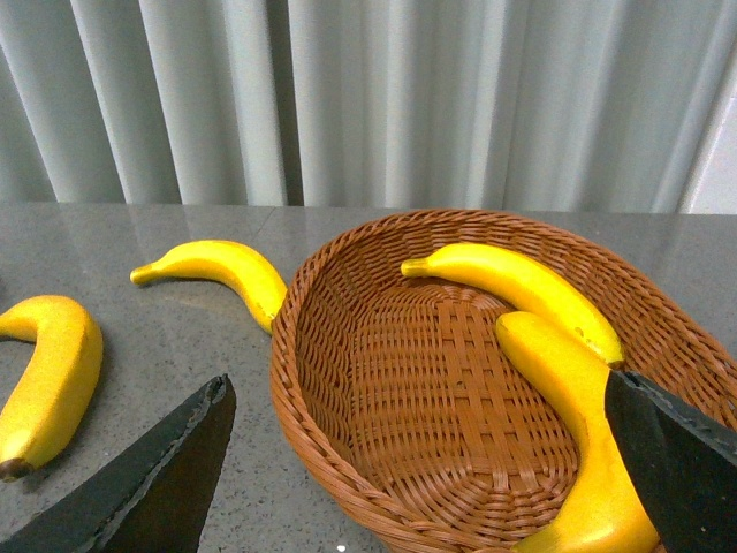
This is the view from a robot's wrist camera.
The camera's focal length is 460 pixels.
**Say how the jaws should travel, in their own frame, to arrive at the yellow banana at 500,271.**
Right by 0.101 meters; down by 0.115 meters; forward by 0.262 meters.

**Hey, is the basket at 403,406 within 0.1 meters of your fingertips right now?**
No.

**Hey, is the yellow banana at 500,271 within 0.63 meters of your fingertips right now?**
Yes.

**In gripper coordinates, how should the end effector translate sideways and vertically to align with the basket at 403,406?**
Right by 0.014 meters; down by 0.147 meters.

